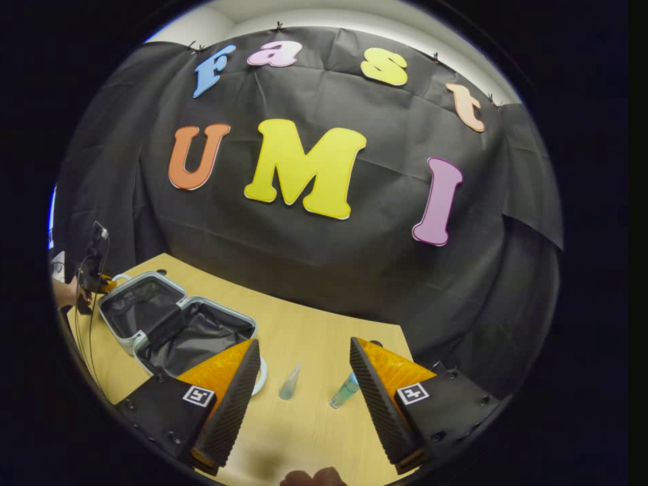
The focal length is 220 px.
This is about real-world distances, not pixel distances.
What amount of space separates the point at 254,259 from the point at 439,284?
2.307 feet

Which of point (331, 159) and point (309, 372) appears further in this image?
point (331, 159)

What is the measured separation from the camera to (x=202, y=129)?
0.667 metres

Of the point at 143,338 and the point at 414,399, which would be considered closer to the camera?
the point at 414,399

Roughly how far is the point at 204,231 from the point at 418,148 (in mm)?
844

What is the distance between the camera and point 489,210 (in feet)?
2.126

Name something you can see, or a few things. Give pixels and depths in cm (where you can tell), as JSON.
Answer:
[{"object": "small clear cone-capped bottle", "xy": [289, 382]}, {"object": "green-tinted clear bottle", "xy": [343, 392]}, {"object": "light wooden counter", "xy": [311, 337], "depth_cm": 61.6}]

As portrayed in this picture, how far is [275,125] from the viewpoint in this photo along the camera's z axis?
0.655m

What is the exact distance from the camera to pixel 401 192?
67.4 cm

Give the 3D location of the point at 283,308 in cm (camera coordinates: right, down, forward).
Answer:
(-13.7, 25.7, 73.0)

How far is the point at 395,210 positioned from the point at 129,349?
879 millimetres

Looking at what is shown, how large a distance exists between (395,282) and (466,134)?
685 mm

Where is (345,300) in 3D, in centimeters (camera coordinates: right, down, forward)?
(8.3, 23.8, 80.1)

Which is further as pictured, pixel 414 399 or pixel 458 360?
pixel 458 360

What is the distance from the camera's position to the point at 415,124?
60.7 centimetres

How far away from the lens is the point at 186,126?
0.665 m

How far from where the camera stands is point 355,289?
2.575 feet

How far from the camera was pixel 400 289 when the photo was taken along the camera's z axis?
30.10 inches
